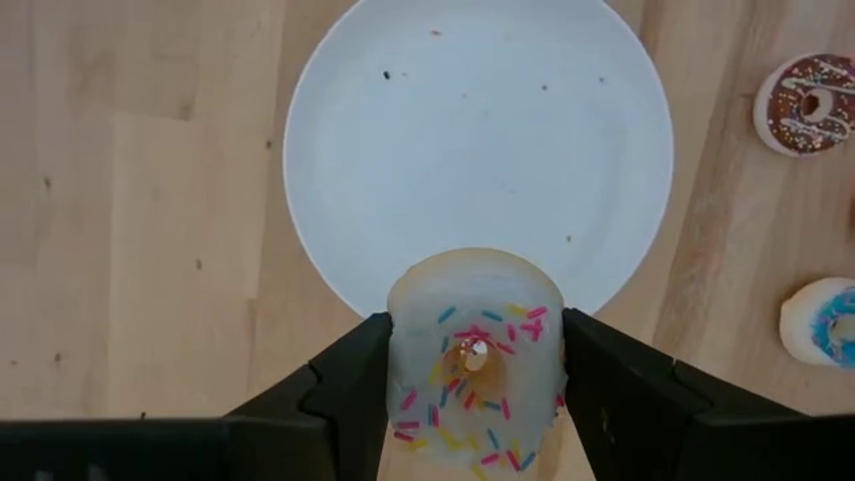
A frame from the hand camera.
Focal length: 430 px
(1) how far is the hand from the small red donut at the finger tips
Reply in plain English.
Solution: The small red donut sits 22.1 cm from the gripper's fingertips.
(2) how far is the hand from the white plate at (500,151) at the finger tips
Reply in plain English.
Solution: The white plate sits 14.6 cm from the gripper's fingertips.
